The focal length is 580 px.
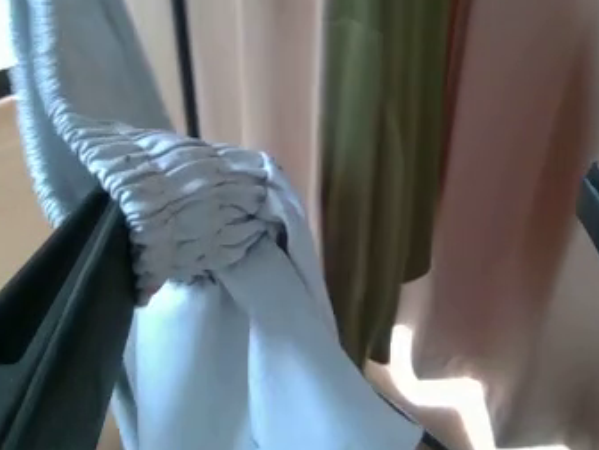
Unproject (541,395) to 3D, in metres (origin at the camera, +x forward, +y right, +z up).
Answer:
(0.920, 0.394, -0.277)

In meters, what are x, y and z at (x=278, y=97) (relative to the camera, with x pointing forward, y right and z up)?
(0.921, -0.031, 0.204)

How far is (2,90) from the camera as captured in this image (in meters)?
1.907

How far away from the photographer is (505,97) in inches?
26.56

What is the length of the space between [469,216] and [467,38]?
0.855 feet

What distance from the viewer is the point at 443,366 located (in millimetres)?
1054

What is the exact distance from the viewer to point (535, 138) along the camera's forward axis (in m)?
0.678

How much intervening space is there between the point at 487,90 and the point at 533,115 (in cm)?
6.3

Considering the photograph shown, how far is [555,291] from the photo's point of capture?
78.7cm

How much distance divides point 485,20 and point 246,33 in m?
0.387

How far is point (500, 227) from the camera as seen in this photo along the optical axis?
0.788m

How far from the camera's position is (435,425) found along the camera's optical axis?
999 mm

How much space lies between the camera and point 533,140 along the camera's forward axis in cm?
68.1

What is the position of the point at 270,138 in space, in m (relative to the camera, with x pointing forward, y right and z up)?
(0.995, -0.049, 0.149)

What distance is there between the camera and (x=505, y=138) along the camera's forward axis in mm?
706

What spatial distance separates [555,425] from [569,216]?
0.422 m
